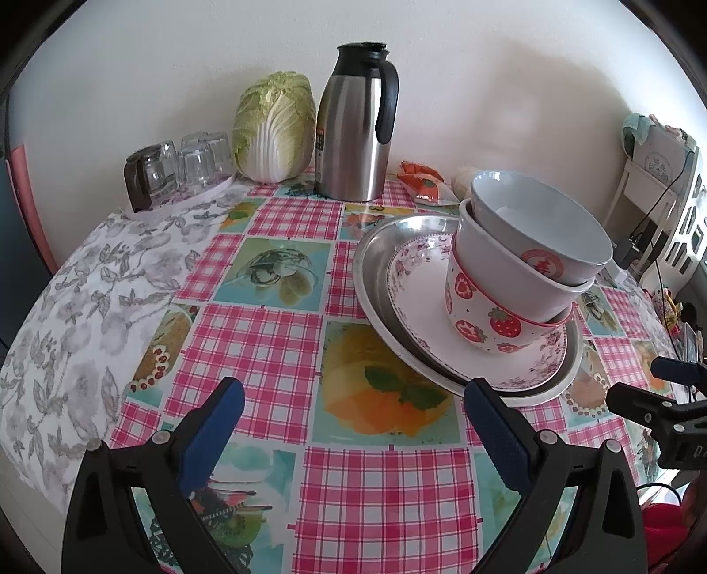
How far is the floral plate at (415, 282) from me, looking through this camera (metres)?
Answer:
0.251m.
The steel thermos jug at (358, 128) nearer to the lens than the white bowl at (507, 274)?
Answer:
No.
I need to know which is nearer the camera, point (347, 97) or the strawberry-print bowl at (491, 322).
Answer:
The strawberry-print bowl at (491, 322).
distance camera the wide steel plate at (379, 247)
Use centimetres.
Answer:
25.5cm.
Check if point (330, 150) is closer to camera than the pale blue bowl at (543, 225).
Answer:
No.
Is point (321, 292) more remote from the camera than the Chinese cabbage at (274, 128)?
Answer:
No.
